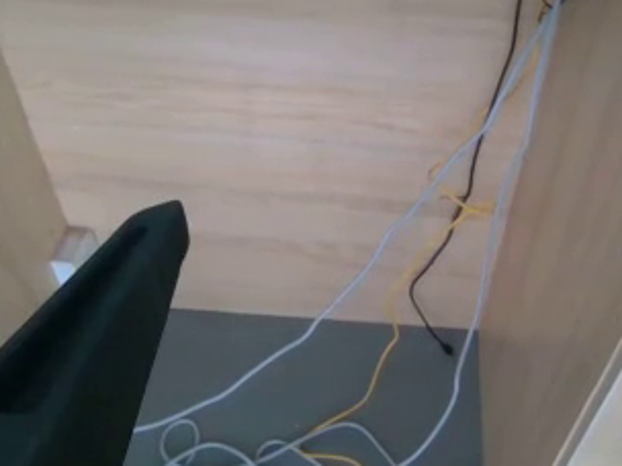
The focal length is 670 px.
Straight-line distance, the surface at (438, 348) to the surface at (295, 458): 327 mm.
The segment joining the surface at (434, 356) and the surface at (496, 264) has a length of 222 mm.
Looking through the camera, the surface at (365, 442) is about 1166 mm away.
The surface at (295, 458) is at a depth of 1159 mm.
Of the surface at (438, 348) and the surface at (309, 109), the one with the larger depth is the surface at (438, 348).
The depth gap between the surface at (260, 152) and the farther surface at (434, 356) is 179 mm.
